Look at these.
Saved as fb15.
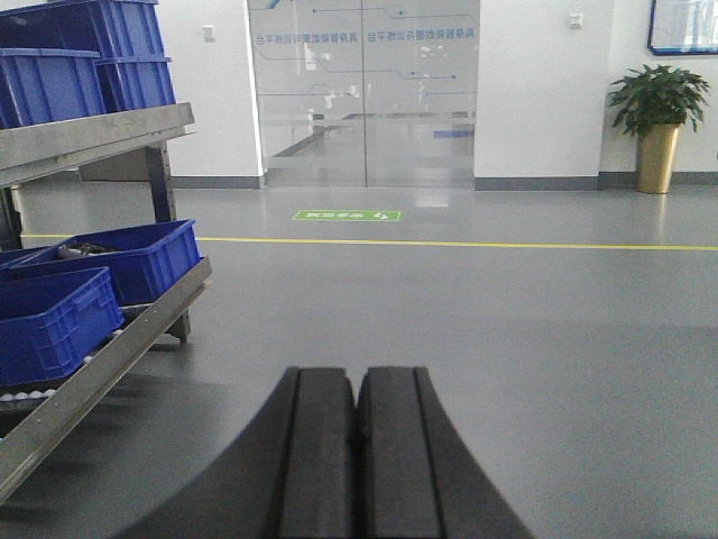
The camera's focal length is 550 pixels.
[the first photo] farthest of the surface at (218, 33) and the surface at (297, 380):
The surface at (218, 33).
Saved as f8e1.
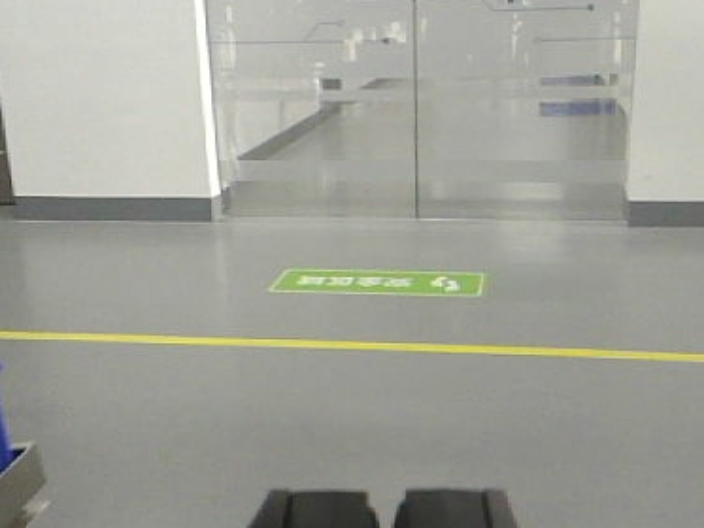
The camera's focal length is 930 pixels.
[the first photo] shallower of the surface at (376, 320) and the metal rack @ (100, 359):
The metal rack @ (100, 359).
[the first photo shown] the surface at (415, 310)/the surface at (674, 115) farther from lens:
The surface at (674, 115).
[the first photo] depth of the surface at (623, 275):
2.64 m.
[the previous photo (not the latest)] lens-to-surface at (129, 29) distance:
1.66 m.
